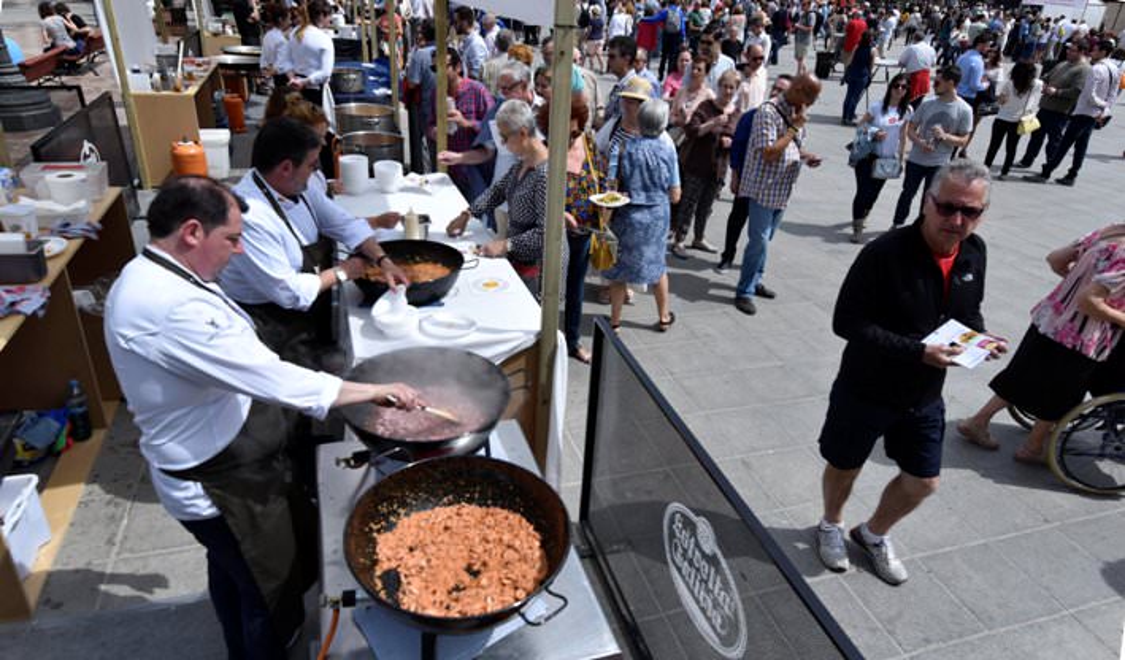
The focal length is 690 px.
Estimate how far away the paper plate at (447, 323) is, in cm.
332.4
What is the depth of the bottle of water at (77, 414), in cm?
405.1
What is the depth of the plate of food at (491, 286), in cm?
384.2
